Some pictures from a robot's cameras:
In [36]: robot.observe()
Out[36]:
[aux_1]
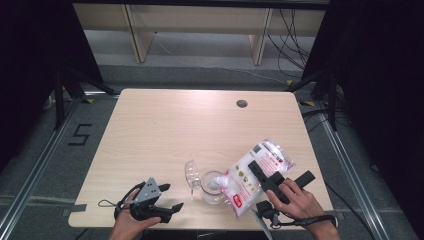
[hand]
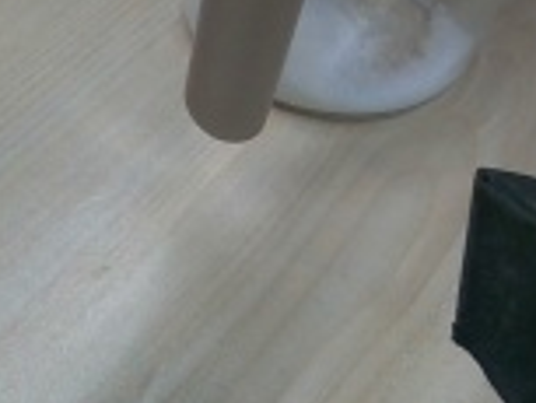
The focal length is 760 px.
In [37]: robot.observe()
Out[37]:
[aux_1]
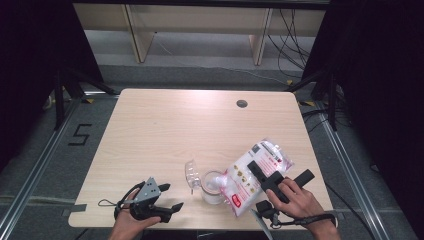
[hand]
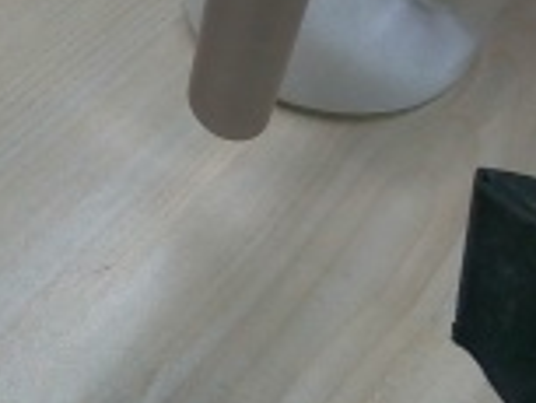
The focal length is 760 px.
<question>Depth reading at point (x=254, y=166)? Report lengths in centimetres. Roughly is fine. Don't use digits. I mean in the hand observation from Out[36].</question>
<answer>Eighteen centimetres.</answer>
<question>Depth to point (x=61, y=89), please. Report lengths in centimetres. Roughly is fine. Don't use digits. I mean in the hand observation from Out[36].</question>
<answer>Nineteen centimetres.</answer>
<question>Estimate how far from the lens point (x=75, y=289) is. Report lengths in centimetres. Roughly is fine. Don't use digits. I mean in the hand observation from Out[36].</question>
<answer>Fifteen centimetres.</answer>
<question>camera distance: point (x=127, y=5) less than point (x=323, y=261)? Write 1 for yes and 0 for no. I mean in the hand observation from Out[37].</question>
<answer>0</answer>
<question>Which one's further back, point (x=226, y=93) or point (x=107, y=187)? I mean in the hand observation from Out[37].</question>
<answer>Point (x=107, y=187).</answer>
